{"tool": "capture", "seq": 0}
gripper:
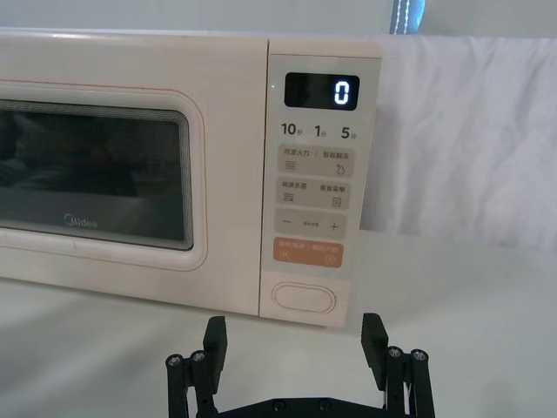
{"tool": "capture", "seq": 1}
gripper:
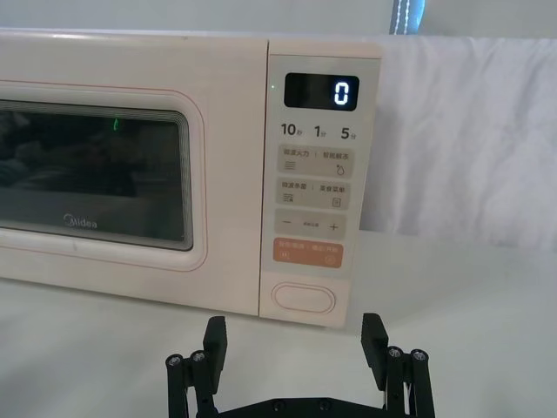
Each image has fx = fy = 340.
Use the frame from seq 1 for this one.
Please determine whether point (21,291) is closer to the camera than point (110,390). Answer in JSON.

{"result": false}

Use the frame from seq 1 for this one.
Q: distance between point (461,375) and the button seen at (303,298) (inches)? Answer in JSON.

{"result_in": 5.8}

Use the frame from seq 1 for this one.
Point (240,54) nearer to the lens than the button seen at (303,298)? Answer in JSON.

{"result": true}

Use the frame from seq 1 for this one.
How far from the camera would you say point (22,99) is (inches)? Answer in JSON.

{"result_in": 11.0}

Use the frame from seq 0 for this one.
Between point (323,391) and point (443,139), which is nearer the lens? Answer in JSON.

{"result": "point (323,391)"}

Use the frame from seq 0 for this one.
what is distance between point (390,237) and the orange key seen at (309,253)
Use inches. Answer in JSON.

{"result_in": 11.2}

